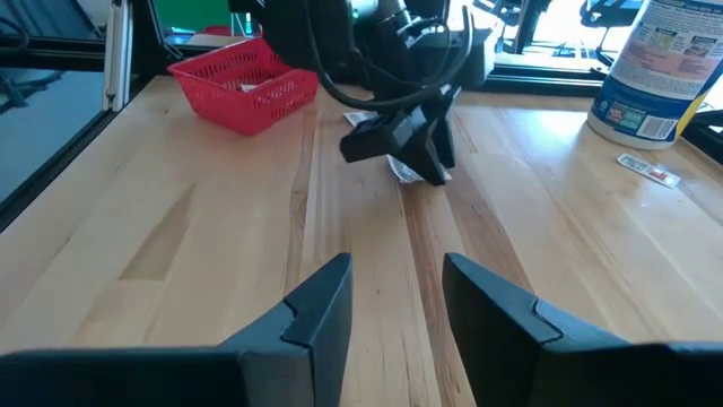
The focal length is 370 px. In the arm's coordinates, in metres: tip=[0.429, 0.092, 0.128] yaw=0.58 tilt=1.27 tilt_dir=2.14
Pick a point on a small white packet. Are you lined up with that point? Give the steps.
Small white packet: pixel (653, 173)
Spot straight below the gripper: below the image
Offset right in the image ≈ 0.322 m
Offset up in the image ≈ 0.276 m
Image right, in the arm's axes = (cos(yaw), sin(yaw)) = (cos(0.58), sin(0.58)) = (0.836, 0.548)
Image up, in the arm's axes = (-sin(yaw), cos(yaw)) = (-0.548, 0.836)
Move = offset right * image right + offset up * image up = 0.322 * (0.836, 0.548) + 0.276 * (-0.548, 0.836) = (0.118, 0.407) m
Goal = tip + move = (0.429, 0.092) + (0.118, 0.407) = (0.547, 0.499) m
Distance to move = sqrt(0.118^2 + 0.407^2) = 0.424 m
Lined up (within 0.02 m)? 0.424 >= 0.02, so no
